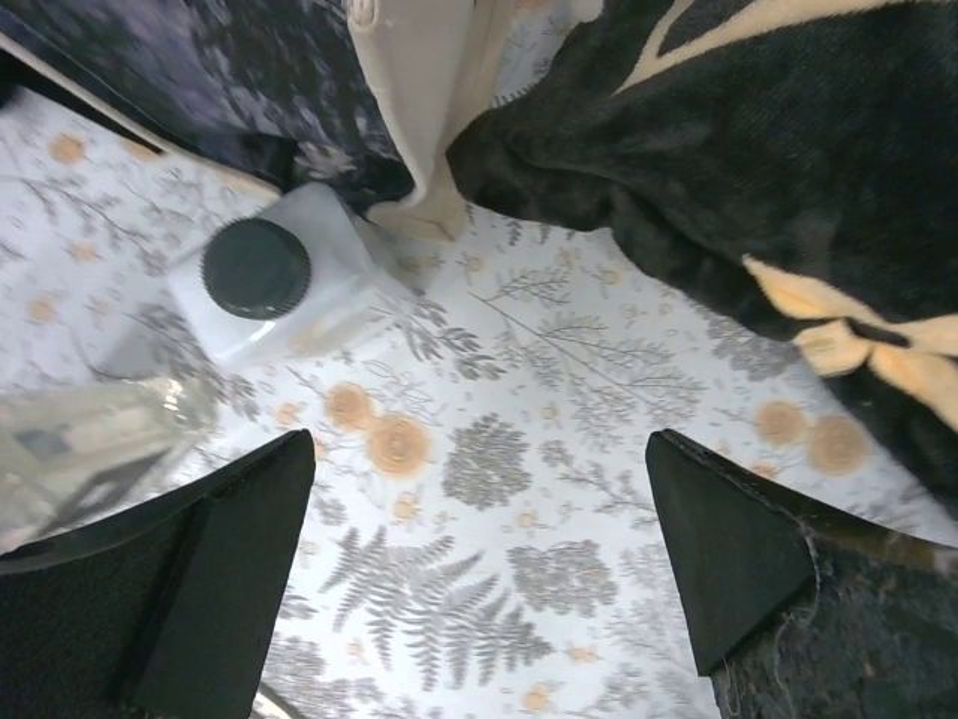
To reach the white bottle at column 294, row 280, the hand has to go left.
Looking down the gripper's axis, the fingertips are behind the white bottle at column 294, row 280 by 3 inches.
